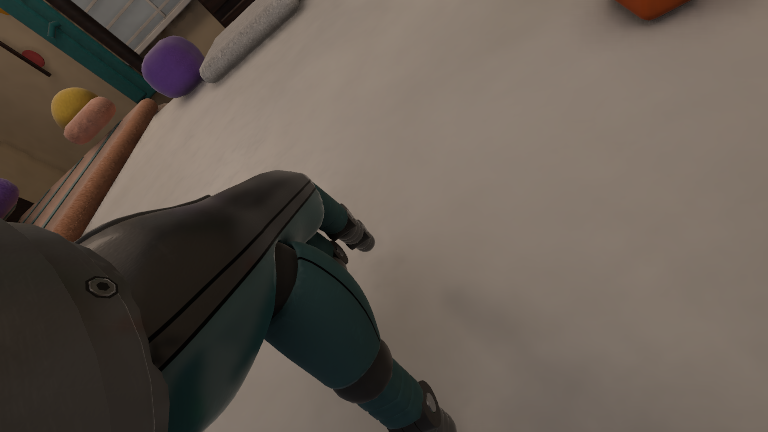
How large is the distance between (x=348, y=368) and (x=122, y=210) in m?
0.99

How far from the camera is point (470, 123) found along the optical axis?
0.946 ft

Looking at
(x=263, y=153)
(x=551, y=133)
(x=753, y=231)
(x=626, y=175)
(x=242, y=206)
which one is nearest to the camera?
(x=242, y=206)

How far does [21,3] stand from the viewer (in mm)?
3012

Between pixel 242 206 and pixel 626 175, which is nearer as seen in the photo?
pixel 242 206

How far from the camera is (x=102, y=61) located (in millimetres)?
3468

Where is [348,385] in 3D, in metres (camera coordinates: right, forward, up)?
(-0.011, 0.099, -0.052)

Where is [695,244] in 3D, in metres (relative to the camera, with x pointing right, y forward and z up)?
(0.152, 0.158, -0.014)

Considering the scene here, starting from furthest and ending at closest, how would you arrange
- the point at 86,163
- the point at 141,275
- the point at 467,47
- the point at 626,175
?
the point at 86,163, the point at 467,47, the point at 626,175, the point at 141,275

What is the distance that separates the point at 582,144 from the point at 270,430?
30.0cm

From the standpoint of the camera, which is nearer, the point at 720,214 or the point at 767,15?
the point at 720,214

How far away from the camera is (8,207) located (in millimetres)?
2271

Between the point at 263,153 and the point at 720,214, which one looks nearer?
the point at 720,214

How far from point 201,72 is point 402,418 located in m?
1.13

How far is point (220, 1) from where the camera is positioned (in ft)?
9.06

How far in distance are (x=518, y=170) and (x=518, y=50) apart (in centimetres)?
14.3

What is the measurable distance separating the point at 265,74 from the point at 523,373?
0.79 m

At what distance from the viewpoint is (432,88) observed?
34.9cm

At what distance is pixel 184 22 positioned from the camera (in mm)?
3464

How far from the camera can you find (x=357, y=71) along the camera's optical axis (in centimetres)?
47.8

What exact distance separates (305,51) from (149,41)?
3910 millimetres

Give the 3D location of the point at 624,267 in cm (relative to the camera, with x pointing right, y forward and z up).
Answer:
(12.6, 16.9, -2.7)

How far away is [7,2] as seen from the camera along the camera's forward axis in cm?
298.4
